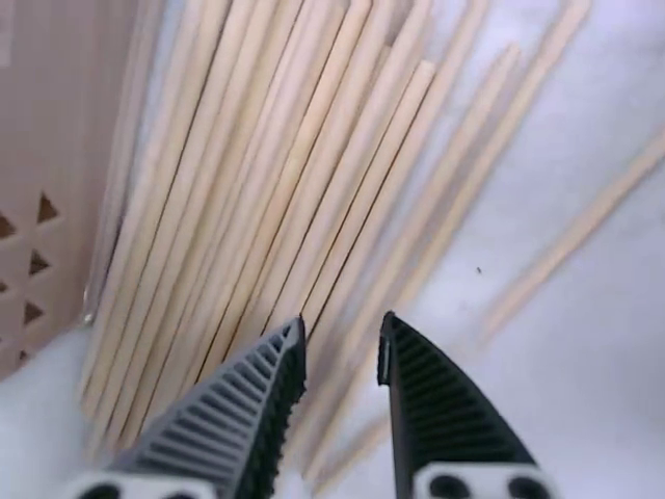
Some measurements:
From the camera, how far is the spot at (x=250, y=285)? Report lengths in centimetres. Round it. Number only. 16
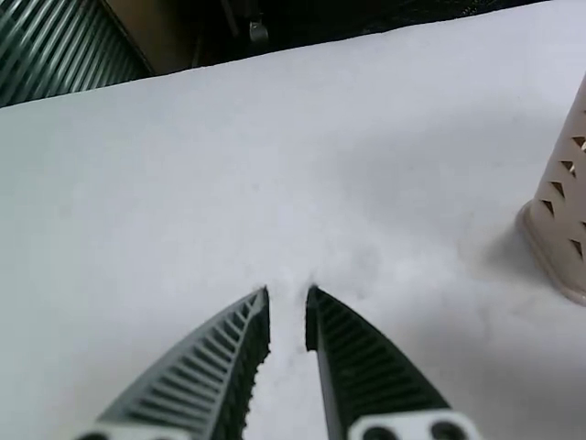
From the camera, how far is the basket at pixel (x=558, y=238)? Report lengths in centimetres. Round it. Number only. 22
